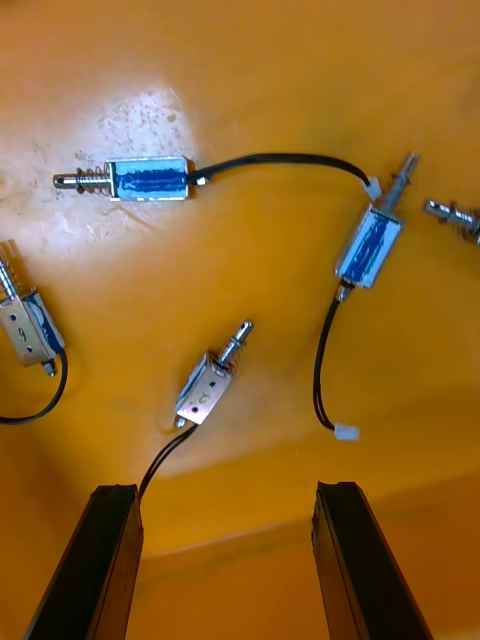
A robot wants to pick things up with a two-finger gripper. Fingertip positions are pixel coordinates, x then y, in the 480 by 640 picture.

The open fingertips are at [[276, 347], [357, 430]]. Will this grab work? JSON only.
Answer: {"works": true}

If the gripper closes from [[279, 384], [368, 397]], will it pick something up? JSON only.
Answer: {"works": true}

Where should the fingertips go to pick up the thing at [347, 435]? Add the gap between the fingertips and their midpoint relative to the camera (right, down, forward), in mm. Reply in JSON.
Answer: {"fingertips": [[286, 354], [367, 409]], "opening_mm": 48, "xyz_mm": [44, 33, 178]}

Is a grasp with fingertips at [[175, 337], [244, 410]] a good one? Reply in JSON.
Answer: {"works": true}

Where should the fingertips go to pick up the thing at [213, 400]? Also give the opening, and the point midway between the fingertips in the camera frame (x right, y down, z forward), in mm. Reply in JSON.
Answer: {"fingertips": [[184, 339], [251, 389]], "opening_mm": 40, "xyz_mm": [-5, 25, 182]}

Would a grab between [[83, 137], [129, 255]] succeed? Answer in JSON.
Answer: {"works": false, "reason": "off_balance"}

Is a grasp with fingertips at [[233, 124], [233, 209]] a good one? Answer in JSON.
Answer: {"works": true}

